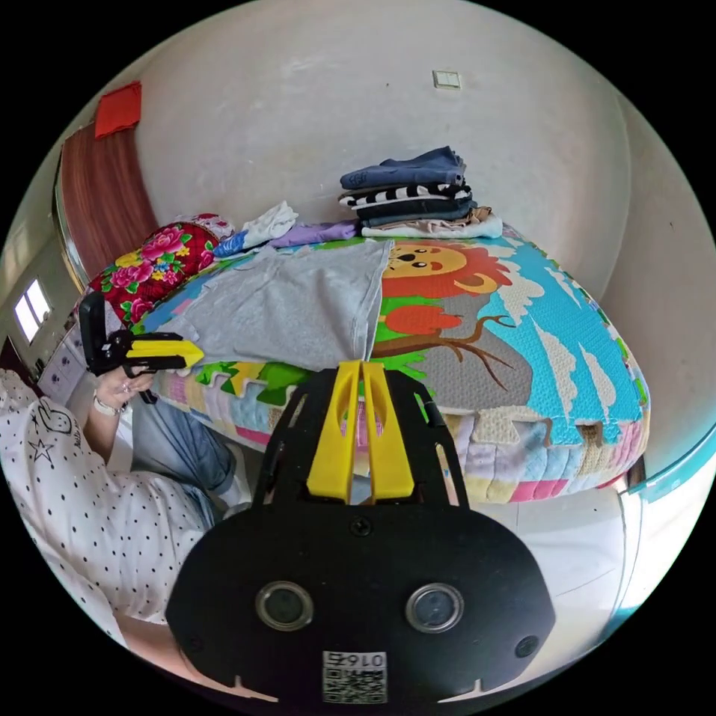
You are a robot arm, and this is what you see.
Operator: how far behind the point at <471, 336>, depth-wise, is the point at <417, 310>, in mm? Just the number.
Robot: 64
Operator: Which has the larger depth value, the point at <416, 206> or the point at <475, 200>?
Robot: point at <475, 200>
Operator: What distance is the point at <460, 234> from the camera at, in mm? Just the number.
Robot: 638
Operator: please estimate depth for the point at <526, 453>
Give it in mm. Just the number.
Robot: 184
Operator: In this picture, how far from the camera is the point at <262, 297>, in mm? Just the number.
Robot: 493
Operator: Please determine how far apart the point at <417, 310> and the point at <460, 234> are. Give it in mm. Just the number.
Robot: 542
